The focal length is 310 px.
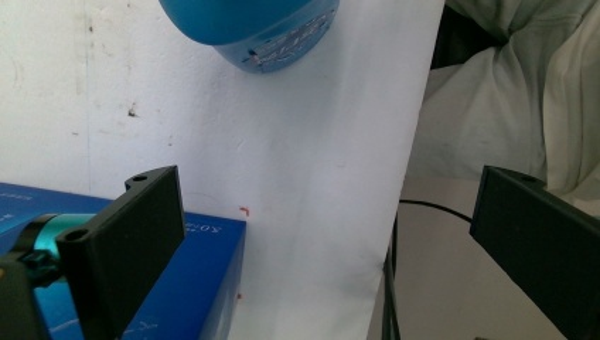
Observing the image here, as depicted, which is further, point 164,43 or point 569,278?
point 164,43

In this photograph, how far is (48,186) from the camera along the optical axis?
0.962 ft

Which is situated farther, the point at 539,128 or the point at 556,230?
the point at 539,128

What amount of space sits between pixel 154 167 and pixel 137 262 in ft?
0.769

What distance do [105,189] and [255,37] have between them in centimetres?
25.2

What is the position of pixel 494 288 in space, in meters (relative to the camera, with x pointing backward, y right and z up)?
(-1.053, 0.672, -0.408)

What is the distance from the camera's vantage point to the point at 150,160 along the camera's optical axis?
0.287 metres

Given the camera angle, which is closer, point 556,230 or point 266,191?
point 556,230

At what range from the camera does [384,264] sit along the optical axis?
314 millimetres

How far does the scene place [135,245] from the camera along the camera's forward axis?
7.5 cm

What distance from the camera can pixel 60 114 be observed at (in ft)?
0.908

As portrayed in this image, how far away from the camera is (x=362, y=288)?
1.041 feet

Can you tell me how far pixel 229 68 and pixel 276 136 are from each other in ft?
0.234

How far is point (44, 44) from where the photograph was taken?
0.862 ft

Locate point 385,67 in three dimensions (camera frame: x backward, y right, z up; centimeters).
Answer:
(-26.6, 7.4, 8.9)

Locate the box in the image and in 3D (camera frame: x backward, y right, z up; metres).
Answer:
(198,276), at (-0.208, -0.069, -0.073)

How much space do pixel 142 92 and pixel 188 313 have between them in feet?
0.639

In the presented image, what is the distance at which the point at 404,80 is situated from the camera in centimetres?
26.8
